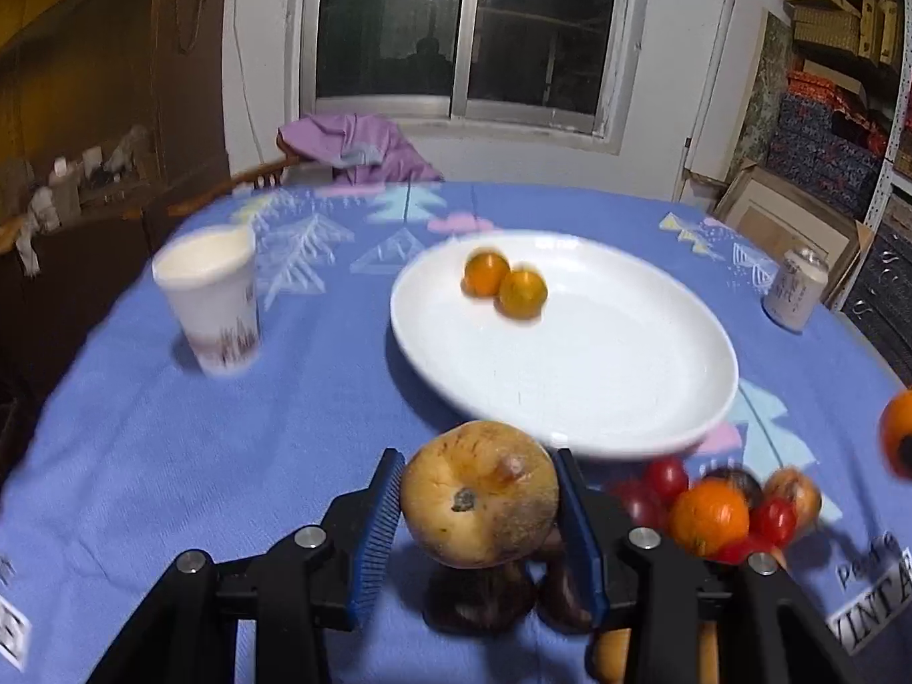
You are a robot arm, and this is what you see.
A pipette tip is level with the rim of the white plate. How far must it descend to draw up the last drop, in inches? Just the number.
1.3

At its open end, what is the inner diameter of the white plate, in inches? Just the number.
9.6

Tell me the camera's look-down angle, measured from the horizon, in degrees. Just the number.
39

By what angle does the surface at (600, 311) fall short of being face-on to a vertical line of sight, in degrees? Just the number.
4

